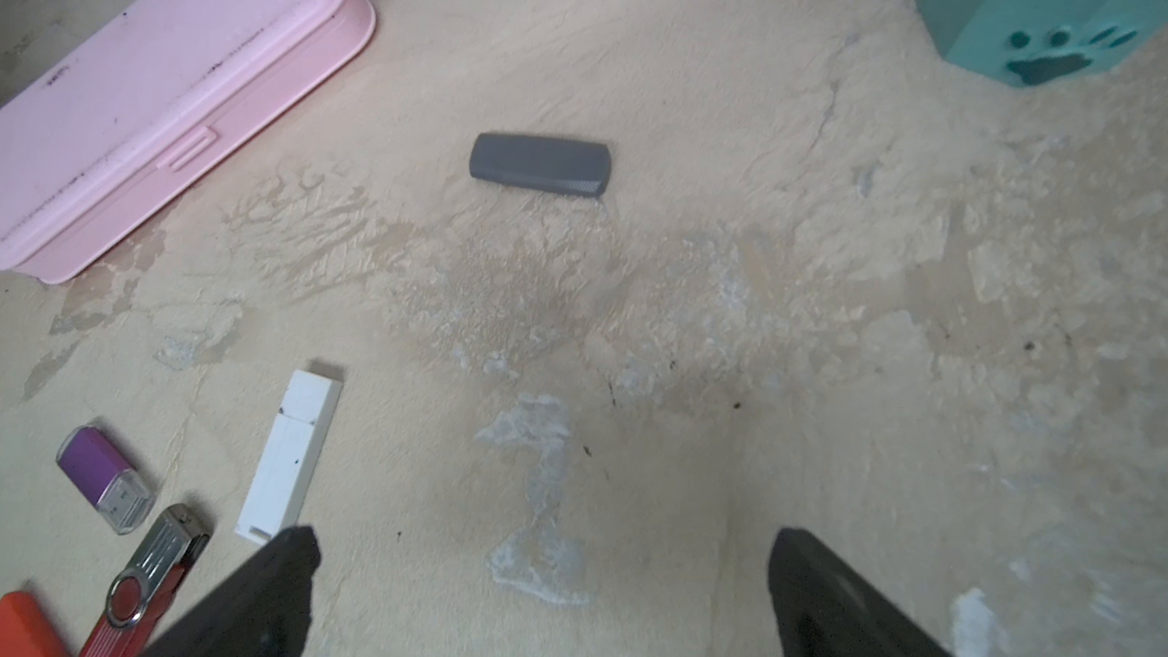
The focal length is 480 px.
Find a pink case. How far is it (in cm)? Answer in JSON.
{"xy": [259, 16], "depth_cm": 21.0}
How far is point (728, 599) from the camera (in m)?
0.136
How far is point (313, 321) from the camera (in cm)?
19.6
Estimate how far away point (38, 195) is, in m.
0.213
